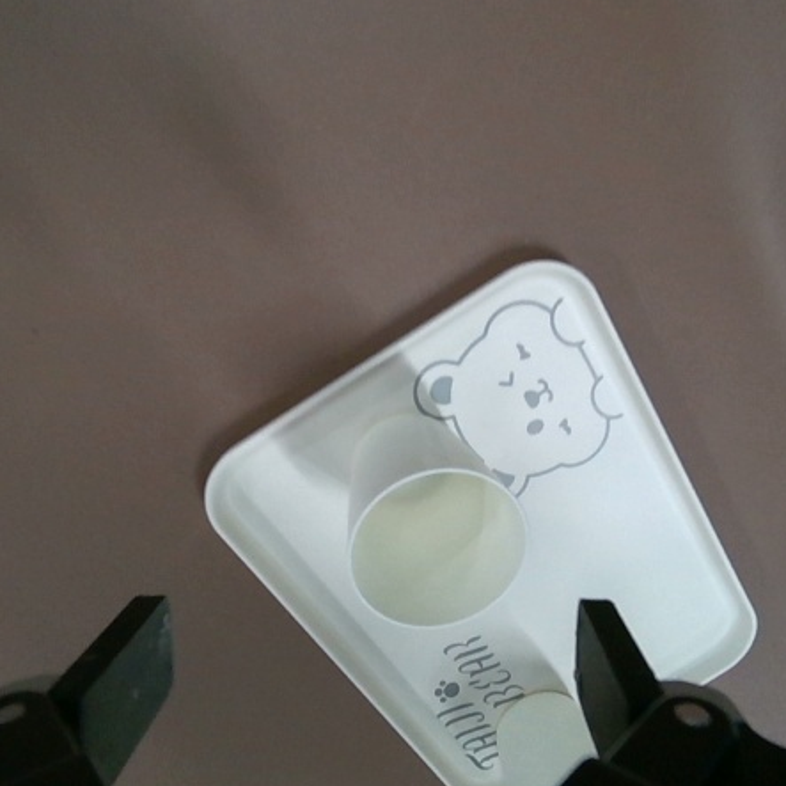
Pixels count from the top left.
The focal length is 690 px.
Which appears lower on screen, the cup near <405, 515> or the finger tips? The finger tips
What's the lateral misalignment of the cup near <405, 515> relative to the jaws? Right by 0.4 cm
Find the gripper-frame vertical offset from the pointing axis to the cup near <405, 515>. Down by 2.6 cm
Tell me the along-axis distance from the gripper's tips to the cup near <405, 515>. About 19.0 cm
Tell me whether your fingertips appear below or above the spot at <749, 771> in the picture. Above
